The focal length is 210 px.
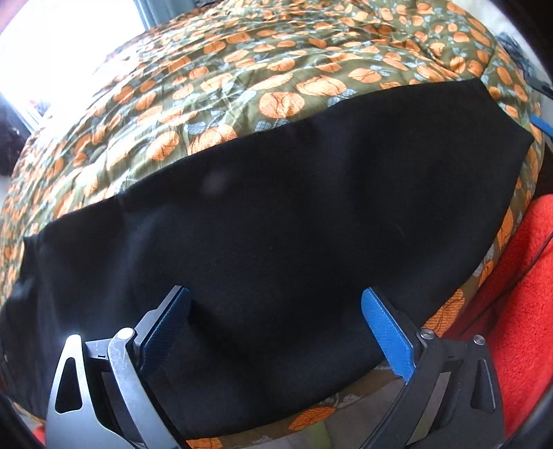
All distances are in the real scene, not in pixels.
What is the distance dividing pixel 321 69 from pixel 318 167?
15.7 cm

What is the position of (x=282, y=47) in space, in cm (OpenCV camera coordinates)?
(1.6, -30.2, 25.9)

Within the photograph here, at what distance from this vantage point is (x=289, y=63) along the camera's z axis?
0.222 meters

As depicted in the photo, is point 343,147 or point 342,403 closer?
point 342,403

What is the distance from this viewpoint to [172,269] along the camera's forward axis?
4.65 inches

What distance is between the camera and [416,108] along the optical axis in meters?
0.143

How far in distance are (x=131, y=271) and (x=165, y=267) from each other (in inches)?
1.20

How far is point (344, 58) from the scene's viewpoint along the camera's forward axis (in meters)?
0.209

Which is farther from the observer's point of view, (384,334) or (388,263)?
(388,263)

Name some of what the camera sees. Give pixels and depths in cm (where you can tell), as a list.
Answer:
- red fuzzy fabric [518, 294]
- green quilt [242, 86]: 21.4 cm

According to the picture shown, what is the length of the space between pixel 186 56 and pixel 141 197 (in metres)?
0.341

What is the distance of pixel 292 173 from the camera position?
0.136m

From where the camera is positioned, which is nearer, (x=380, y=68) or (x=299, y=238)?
(x=299, y=238)

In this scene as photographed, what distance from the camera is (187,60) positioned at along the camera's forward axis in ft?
0.917

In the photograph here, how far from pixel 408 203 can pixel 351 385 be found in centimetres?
11.5

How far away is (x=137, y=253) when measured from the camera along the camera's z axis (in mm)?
126

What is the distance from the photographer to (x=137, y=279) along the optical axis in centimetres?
11.8

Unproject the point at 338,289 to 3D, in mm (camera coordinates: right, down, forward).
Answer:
(34, 32, 106)
